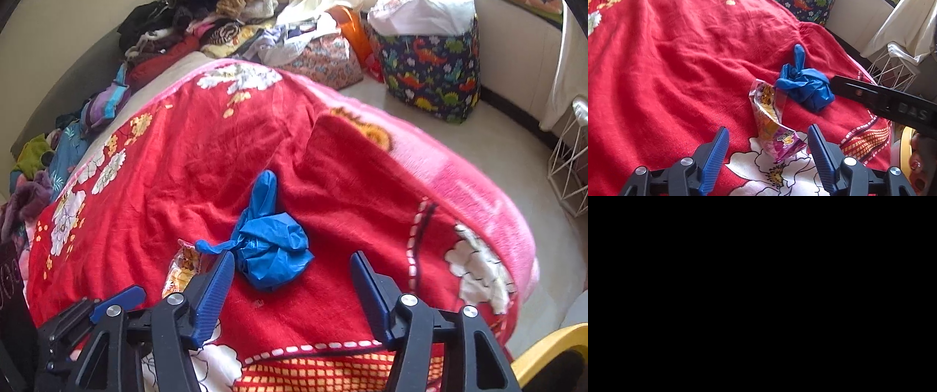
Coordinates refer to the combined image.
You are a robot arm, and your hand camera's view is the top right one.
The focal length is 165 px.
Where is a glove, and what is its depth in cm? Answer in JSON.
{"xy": [806, 86], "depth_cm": 17.8}
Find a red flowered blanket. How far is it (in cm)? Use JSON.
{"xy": [660, 59], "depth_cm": 15.2}
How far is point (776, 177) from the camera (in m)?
0.12
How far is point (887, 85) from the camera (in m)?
1.12
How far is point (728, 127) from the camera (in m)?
0.14
